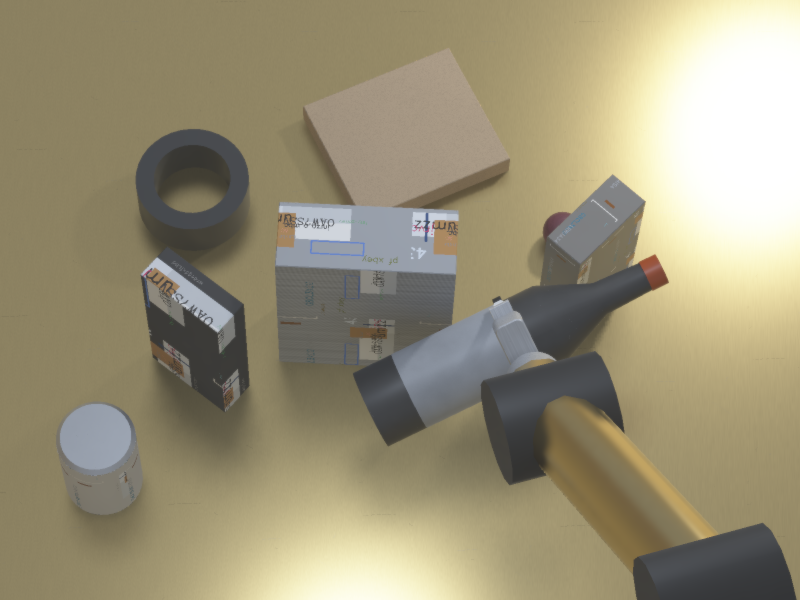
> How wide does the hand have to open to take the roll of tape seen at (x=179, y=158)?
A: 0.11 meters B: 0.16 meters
A
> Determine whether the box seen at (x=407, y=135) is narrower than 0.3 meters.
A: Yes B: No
A
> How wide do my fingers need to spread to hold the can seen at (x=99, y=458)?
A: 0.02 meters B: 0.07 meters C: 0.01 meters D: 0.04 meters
B
